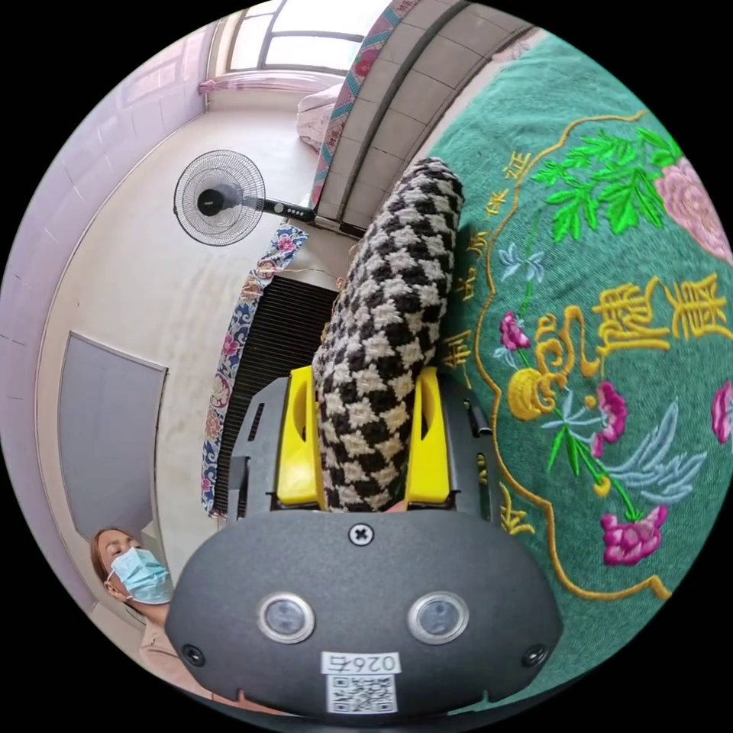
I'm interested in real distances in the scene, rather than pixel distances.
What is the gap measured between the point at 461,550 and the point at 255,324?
58.94 inches

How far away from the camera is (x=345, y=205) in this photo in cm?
134.9

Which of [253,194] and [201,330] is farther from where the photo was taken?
[201,330]

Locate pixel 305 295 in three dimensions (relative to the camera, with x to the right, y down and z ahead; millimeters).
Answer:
(-423, -548, 1412)

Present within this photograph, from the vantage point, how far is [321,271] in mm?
1521

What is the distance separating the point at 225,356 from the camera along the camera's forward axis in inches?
47.52

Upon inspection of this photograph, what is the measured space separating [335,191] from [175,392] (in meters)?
1.88

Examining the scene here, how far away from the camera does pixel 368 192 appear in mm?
1185

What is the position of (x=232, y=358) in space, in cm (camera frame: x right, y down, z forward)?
(-85.9, -9.1, 122.2)

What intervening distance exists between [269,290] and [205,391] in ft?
2.82

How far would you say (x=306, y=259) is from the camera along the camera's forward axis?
1.49 metres

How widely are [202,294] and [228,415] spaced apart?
0.96 m

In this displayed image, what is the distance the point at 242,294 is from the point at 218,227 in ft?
1.57

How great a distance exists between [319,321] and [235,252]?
962mm

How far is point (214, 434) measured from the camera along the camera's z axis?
1167mm

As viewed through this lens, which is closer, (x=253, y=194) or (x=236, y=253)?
(x=253, y=194)

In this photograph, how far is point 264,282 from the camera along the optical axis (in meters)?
1.31

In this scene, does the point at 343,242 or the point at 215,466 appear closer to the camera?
the point at 215,466

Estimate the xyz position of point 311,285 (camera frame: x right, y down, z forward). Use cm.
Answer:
(-38.7, -62.4, 143.1)

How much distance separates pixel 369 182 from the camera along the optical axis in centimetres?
109.7

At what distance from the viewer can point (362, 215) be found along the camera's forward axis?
1.43m
